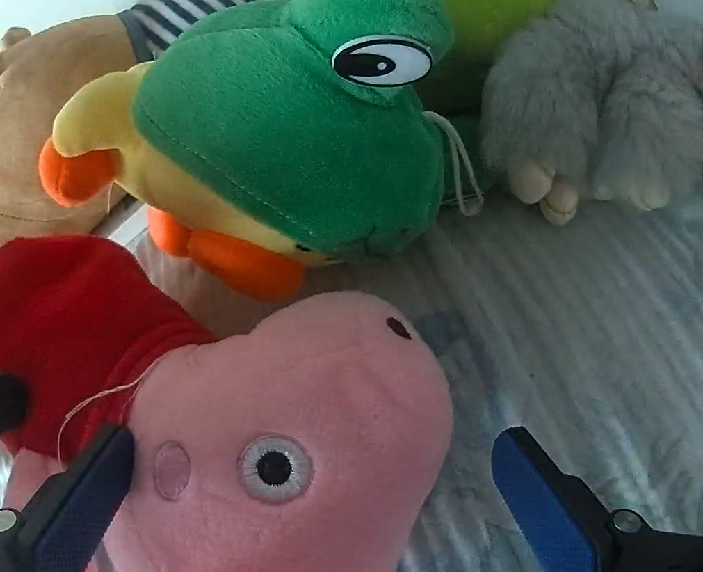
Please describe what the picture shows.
Several plush toys, including a pink pig in red clothing, a yellow and orange toy with a green frog-like hood, and a fluffy grey toy, lie on a pale fabric surface in front of a gripper's two jaws.
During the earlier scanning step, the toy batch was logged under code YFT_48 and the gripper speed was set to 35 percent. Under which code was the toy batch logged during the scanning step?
YFT_48
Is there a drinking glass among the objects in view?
No, there is no drinking glass in view.
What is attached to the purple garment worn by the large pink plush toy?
The pink plush toy's garment is red rather than purple, and a round black piece is visible on it.
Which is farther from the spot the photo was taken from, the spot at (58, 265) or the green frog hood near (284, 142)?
spot at (58, 265)
